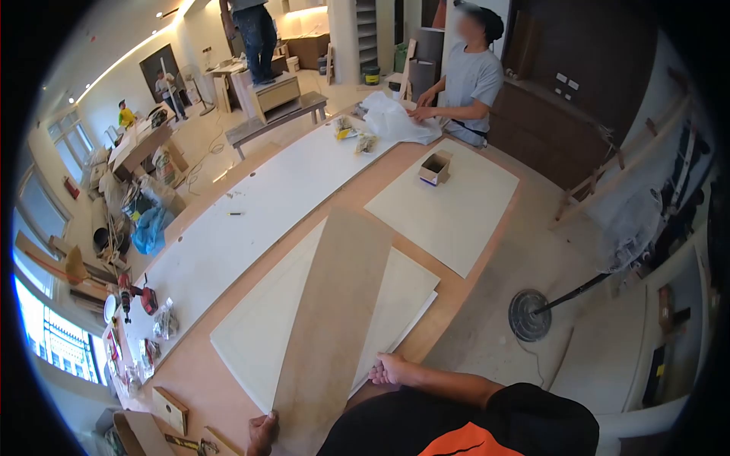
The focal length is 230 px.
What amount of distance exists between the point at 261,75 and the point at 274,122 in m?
0.550

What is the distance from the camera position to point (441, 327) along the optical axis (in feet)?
2.291

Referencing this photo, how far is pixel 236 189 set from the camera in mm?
1023

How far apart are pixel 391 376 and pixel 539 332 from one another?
155.0 centimetres

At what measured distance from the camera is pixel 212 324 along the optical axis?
2.138 feet

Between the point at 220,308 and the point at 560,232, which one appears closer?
the point at 220,308

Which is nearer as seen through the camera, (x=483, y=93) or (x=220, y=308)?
(x=220, y=308)

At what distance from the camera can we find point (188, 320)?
65.7 cm

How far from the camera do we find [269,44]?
5.113ft

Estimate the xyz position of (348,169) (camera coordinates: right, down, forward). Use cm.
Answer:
(-10.2, -30.5, 106.3)

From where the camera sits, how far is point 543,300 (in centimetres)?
145.4

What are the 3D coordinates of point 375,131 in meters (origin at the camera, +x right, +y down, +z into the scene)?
(0.025, -0.529, 1.114)

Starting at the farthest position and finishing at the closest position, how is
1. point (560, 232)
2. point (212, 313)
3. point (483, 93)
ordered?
point (560, 232)
point (483, 93)
point (212, 313)

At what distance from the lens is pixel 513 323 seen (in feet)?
4.636

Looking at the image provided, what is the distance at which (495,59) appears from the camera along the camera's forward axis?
0.775m

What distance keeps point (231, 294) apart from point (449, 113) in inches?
51.34

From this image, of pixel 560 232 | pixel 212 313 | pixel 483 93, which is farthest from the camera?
pixel 560 232

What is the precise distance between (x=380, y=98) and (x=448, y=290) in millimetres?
999

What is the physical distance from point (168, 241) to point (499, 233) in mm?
1668

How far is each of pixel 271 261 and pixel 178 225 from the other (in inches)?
28.53

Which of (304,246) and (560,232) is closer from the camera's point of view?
(304,246)

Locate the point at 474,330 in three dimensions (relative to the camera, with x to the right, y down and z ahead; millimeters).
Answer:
(740, 685, 1457)

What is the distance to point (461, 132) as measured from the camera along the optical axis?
119.6 centimetres
